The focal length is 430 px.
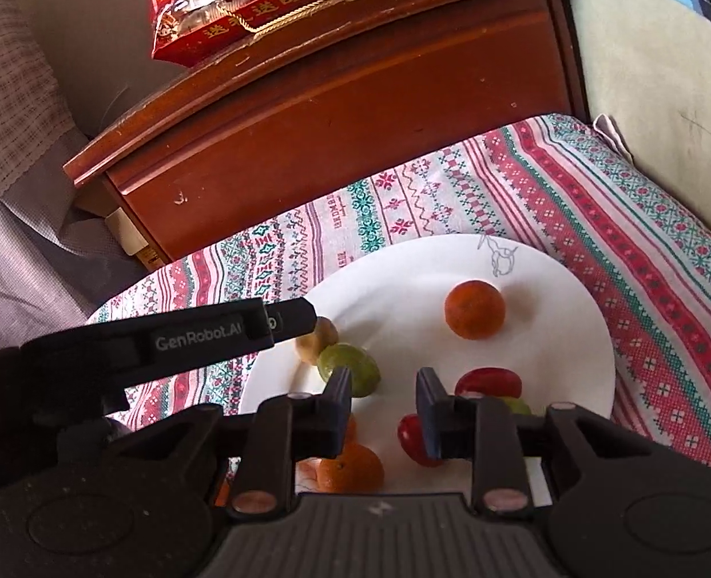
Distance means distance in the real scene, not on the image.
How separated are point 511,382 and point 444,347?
0.054 meters

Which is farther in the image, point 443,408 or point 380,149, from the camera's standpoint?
point 380,149

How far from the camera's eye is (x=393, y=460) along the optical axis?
192 millimetres

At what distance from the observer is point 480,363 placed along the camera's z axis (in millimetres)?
209

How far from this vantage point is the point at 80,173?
343 millimetres

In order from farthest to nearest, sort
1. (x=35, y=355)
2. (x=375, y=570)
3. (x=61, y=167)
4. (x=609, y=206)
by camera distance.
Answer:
(x=61, y=167) → (x=609, y=206) → (x=35, y=355) → (x=375, y=570)

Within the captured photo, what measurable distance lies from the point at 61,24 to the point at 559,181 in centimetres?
87.5

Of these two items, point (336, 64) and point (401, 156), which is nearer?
point (336, 64)

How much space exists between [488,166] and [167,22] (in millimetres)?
442

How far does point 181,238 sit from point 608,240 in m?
0.382

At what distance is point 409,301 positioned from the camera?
0.853ft

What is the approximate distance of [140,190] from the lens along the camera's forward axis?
0.373m

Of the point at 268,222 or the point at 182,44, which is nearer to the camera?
the point at 268,222

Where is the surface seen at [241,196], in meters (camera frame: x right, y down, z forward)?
(-0.107, -0.085, 0.381)

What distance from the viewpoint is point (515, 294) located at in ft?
0.734

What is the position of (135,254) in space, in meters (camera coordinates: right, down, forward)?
(-0.335, -0.050, 0.587)

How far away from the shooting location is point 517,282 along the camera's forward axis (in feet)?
0.743

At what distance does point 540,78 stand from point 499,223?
148 mm

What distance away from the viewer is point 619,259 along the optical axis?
20.9 centimetres

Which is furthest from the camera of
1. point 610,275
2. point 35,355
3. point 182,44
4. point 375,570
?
point 182,44

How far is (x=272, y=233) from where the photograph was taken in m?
0.371

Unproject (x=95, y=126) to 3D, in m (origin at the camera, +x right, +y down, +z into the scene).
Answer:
(-0.532, -0.322, 0.699)

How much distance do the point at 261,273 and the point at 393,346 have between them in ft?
0.504
